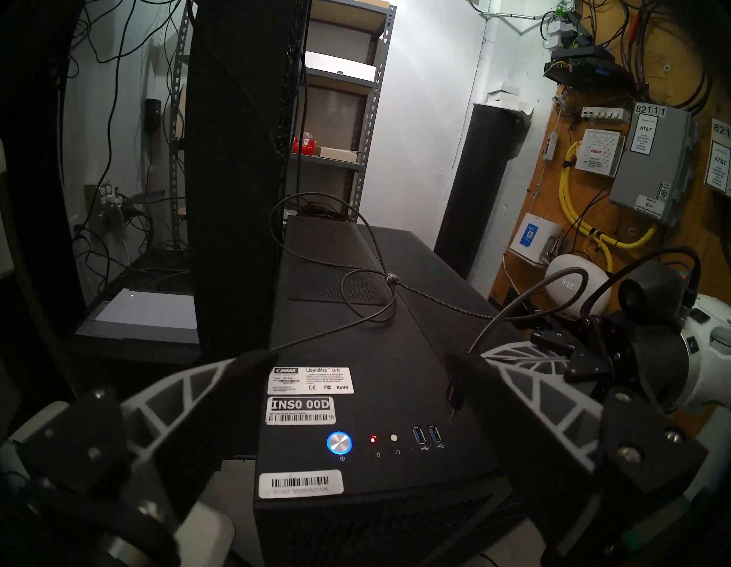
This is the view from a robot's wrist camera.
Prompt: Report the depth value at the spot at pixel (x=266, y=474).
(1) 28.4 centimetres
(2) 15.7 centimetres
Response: 2

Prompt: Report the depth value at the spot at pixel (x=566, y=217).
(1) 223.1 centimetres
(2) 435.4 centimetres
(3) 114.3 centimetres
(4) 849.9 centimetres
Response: 3

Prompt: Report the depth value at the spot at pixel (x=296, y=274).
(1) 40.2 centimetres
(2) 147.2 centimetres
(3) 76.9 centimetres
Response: 1

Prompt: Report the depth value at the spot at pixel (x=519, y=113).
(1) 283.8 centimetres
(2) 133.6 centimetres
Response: 2

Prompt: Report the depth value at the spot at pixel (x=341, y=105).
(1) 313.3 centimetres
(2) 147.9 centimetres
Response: 2

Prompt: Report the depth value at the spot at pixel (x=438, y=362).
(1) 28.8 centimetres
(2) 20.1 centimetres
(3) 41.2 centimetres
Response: 1

